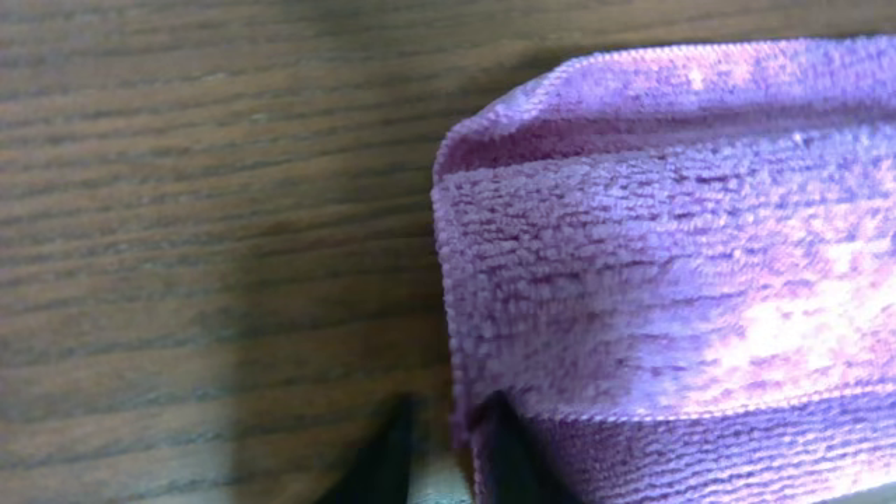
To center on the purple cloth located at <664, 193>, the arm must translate right.
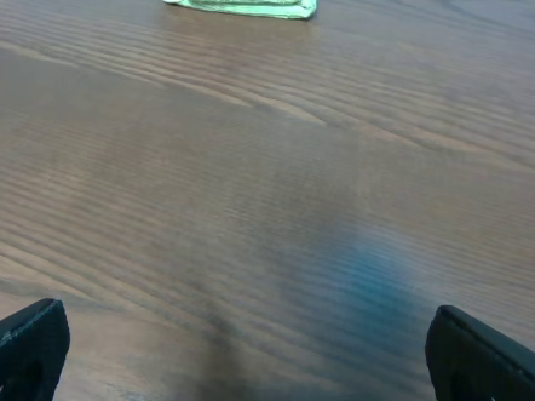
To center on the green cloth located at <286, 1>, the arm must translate right.
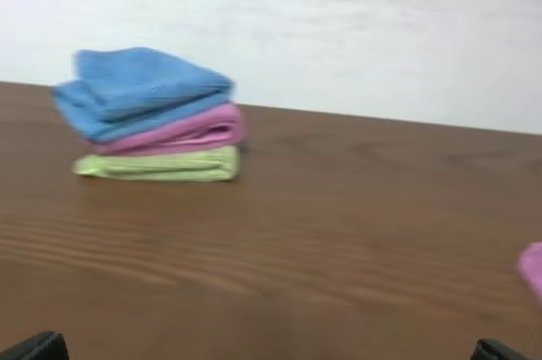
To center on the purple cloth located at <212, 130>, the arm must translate left.
